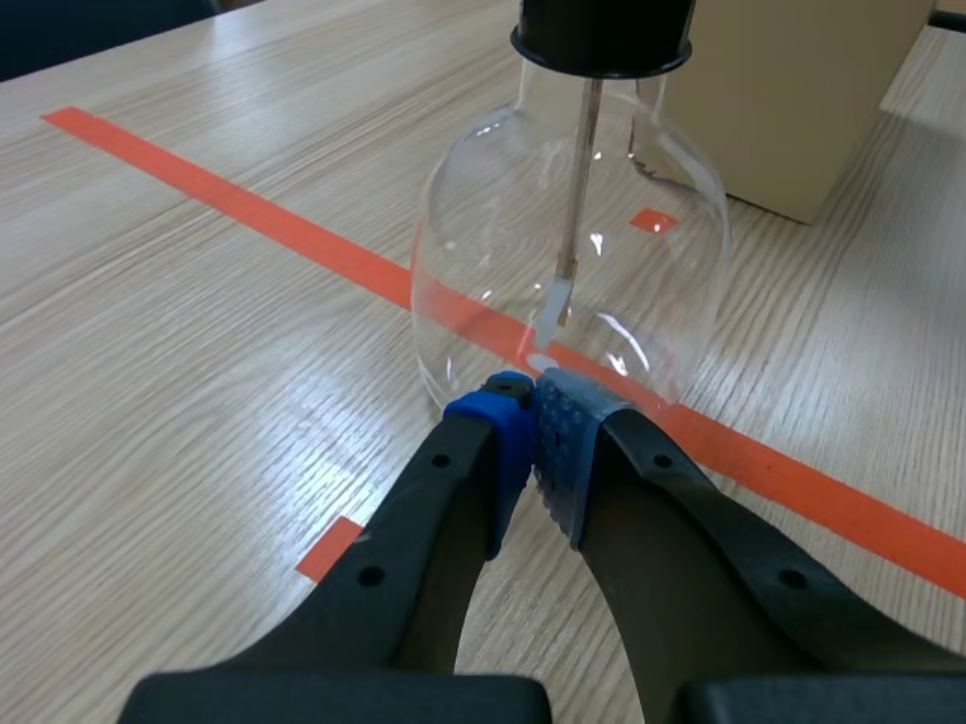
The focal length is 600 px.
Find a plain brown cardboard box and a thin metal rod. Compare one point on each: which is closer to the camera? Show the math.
Plain brown cardboard box: at (787, 79), depth: about 25.9 cm
Thin metal rod: at (592, 86), depth: about 12.5 cm
Compare the depths: 12.5 < 25.9
Answer: thin metal rod
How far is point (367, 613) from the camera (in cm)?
6.3
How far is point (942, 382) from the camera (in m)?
0.225
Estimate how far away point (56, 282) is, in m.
0.243
